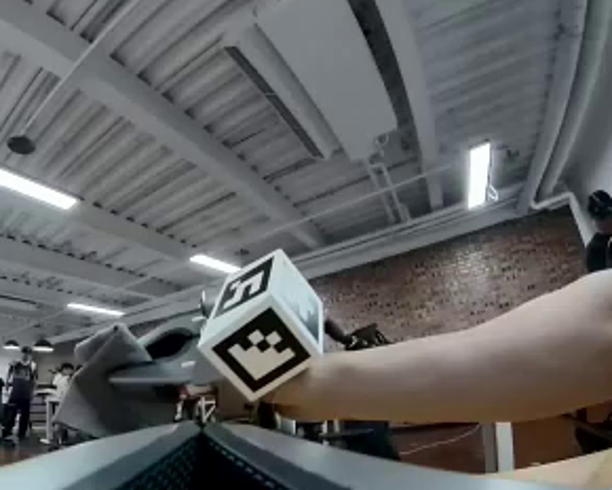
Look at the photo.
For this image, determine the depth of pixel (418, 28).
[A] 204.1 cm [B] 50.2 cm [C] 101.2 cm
A
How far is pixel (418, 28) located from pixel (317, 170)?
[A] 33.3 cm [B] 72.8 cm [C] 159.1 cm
C
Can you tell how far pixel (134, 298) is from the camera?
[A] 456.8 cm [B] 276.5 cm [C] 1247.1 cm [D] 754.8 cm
A
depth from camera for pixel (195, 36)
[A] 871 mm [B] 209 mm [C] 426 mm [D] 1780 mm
D
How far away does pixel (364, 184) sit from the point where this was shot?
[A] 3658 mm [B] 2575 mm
A
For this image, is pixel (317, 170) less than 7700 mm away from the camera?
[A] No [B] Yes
B
